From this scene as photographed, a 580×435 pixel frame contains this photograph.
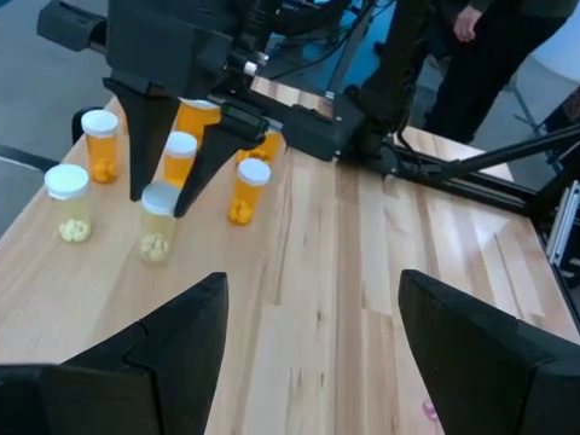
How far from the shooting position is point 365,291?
1.769 feet

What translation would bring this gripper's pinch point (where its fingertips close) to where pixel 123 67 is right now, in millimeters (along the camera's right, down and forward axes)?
(-82, -89, 66)

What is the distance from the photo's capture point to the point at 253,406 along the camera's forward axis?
397 mm

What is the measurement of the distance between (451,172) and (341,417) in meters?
0.490

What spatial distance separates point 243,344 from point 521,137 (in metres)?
3.186

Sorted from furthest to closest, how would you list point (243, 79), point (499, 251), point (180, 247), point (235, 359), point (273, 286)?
point (499, 251) → point (273, 286) → point (180, 247) → point (235, 359) → point (243, 79)

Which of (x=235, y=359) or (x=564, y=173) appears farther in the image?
(x=564, y=173)

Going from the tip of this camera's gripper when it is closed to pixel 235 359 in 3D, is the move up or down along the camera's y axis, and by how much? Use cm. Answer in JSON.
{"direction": "down", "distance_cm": 8.0}

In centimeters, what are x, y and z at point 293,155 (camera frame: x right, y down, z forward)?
(0.5, -10.9, 68.8)

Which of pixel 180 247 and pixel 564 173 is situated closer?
pixel 180 247

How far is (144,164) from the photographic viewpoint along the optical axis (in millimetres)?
245

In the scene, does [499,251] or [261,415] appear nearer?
[261,415]

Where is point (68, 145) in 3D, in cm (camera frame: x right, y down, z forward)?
(-93.5, -30.3, 161.5)

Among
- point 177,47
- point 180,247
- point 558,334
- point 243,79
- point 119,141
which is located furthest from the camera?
point 558,334

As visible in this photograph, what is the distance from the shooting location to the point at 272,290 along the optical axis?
0.494 metres

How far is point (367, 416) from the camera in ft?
1.399

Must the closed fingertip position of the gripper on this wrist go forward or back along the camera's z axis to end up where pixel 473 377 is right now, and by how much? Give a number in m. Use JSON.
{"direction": "back", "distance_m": 0.036}

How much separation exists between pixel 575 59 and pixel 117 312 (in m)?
4.243

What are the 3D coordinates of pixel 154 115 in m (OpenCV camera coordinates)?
(-0.083, -0.062, 0.236)

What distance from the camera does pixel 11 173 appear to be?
4.738 feet

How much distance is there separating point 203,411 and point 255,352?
37.0cm

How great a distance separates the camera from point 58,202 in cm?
26.0

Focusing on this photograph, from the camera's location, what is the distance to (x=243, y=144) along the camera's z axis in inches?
9.05

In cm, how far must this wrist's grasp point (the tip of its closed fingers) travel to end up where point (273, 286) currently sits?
39.6

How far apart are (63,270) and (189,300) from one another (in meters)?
0.240

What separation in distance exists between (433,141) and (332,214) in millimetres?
376

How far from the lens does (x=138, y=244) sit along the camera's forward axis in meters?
0.308
